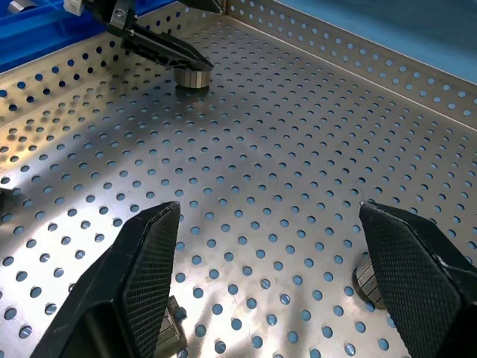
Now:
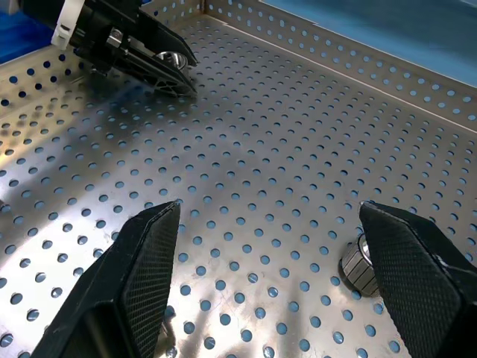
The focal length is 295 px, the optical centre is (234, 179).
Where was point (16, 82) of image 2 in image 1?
[41, 79]
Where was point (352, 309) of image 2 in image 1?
[365, 321]
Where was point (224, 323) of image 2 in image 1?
[235, 327]
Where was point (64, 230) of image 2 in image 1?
[82, 227]
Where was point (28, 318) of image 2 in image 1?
[46, 312]
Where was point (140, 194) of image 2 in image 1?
[156, 194]
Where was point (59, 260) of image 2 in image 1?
[76, 257]
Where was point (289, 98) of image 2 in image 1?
[308, 102]
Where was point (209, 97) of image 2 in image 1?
[227, 98]
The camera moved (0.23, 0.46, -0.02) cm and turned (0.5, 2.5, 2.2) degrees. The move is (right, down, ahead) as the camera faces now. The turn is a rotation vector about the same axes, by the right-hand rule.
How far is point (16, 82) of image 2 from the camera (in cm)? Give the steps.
In image 1: (41, 79)
Lens distortion: small
Corrected for the turn = (41, 79) rotated by (-0.5, -2.5, -2.2) degrees = (19, 87)
Disparity in y = 87 - 82 = 5 px, too small to triangulate
Depth by eye ≈ 24.4 cm
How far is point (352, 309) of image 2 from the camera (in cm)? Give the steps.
In image 1: (365, 321)
Lens distortion: small
Corrected for the turn = (365, 321) rotated by (-0.5, -2.5, -2.2) degrees = (356, 317)
Disparity in y = 317 - 309 = 8 px, too small to triangulate
Depth by eye ≈ 18.4 cm
